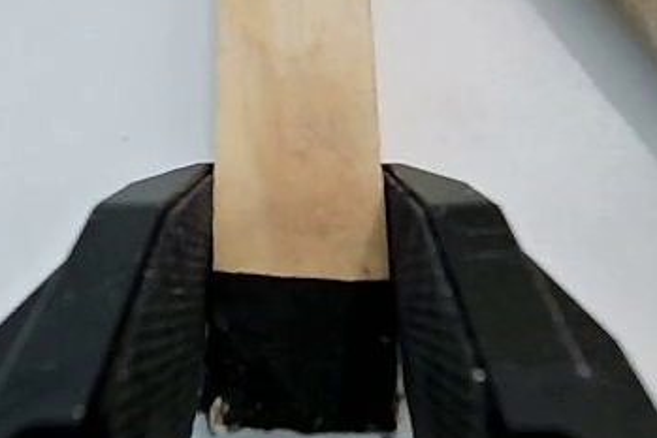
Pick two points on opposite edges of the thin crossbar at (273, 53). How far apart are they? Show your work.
Real size ≈ 2.6 cm
Endpoints: (219, 53), (373, 53)
Size in the image = 373 − 219 = 154 px
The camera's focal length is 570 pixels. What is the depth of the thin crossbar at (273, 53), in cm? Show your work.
Distance = focal length × real size ÷ size in the image = 570 × 2.6 ÷ 154 = 9.6 cm
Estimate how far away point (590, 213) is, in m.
0.099
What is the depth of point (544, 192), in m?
0.101
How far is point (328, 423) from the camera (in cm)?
8.3
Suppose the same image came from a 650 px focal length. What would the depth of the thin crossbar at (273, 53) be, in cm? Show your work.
Distance = focal length × real size ÷ size in the image = 650 × 2.6 ÷ 154 = 11.0 cm
